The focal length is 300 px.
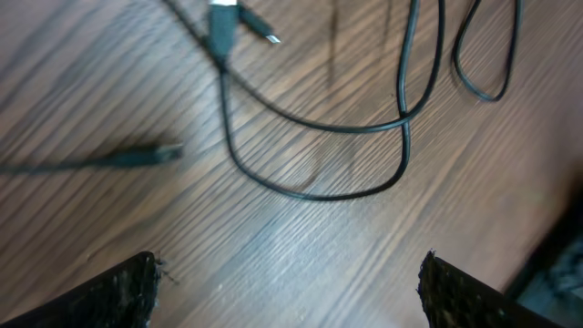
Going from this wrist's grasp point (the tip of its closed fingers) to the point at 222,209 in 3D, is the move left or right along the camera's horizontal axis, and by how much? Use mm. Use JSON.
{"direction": "left", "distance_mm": 48}

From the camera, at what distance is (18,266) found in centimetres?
16.6

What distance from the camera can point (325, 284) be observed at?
25.3 centimetres

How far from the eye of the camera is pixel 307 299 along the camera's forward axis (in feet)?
0.816

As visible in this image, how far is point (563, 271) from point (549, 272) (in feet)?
0.047

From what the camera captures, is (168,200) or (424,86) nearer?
(168,200)

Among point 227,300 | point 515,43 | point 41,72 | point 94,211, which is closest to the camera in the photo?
point 41,72

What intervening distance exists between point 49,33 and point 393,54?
0.227m

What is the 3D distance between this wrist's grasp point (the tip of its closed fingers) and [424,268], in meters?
0.043

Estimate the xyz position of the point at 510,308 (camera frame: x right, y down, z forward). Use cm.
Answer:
(4.6, 3.0, 6.2)

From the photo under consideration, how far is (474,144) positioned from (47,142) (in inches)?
13.61

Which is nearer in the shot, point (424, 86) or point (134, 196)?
point (134, 196)

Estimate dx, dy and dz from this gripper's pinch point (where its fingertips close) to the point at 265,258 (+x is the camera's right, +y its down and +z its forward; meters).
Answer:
(-0.020, 0.038, 0.131)

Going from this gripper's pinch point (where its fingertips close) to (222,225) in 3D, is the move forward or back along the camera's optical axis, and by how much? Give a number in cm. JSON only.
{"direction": "forward", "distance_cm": 11.4}

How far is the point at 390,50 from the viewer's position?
0.238 metres

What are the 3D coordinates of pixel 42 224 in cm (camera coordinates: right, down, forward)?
(-14.2, 3.4, 16.7)

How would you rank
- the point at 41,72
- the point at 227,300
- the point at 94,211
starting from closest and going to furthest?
the point at 41,72 → the point at 94,211 → the point at 227,300

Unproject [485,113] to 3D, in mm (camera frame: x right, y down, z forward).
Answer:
(194, -52, 295)

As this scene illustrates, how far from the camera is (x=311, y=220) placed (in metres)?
0.237

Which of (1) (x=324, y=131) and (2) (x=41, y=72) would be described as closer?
(2) (x=41, y=72)

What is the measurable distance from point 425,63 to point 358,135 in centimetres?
9.0

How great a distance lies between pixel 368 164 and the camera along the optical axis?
249 mm

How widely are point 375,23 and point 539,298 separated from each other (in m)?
0.397

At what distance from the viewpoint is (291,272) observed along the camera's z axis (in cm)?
23.8

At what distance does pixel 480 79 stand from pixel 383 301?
234mm

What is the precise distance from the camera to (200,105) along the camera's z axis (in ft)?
0.621

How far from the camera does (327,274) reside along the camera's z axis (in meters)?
0.253
